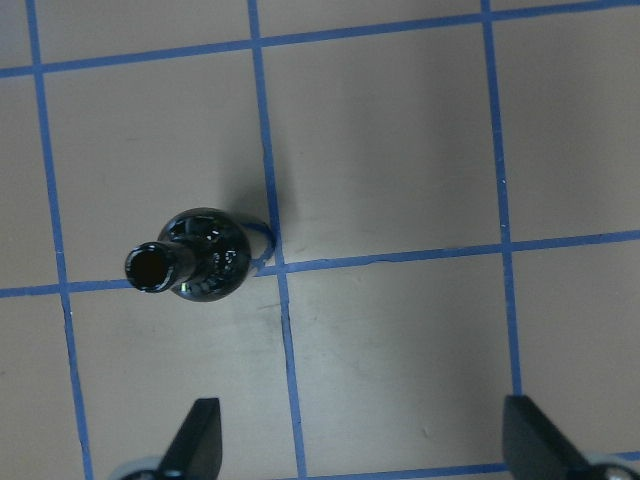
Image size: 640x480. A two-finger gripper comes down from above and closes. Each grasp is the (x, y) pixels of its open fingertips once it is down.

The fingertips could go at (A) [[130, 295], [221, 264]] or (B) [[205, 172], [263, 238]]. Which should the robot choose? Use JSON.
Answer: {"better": "A", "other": "misses"}

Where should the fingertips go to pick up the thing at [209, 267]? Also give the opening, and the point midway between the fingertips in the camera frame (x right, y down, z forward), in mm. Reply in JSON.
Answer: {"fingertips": [[153, 229], [180, 299]], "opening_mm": 46, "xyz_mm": [-97, 16, 286]}

